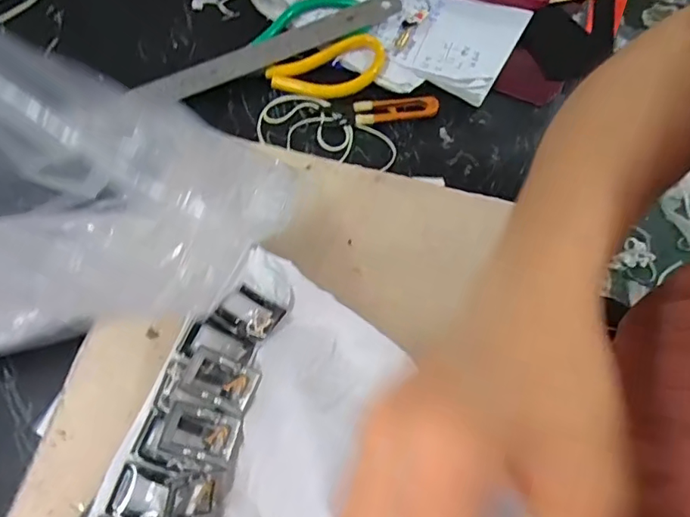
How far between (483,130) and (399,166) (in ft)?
0.274

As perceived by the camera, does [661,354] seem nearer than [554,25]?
Yes

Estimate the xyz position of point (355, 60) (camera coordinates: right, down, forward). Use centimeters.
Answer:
(0.9, -17.8, 48.0)

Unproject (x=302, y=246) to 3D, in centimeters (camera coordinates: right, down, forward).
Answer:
(-3.0, -0.9, 38.0)

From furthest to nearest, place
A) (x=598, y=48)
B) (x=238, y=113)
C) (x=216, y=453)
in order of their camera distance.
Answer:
(x=598, y=48)
(x=238, y=113)
(x=216, y=453)

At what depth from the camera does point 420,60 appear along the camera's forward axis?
480mm

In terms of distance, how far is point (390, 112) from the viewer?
1.528ft

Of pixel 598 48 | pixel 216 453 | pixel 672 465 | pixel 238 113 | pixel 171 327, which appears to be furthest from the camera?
pixel 598 48

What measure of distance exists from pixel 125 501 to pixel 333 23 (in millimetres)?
410

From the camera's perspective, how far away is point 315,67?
47.2cm

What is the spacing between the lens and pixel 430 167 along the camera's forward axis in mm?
444

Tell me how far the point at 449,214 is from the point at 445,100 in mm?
136

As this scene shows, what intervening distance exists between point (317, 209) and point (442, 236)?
0.093m

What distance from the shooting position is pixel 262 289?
0.326 meters

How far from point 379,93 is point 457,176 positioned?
0.339ft

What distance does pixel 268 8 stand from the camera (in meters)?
0.505

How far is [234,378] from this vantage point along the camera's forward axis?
32.4 centimetres

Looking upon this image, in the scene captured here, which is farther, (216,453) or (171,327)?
(171,327)

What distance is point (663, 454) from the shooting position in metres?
0.225

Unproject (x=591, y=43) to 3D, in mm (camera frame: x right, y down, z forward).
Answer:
(237, -207, 517)

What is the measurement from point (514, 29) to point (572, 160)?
31.8 centimetres

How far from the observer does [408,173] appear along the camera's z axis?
443mm

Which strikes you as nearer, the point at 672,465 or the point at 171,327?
the point at 672,465
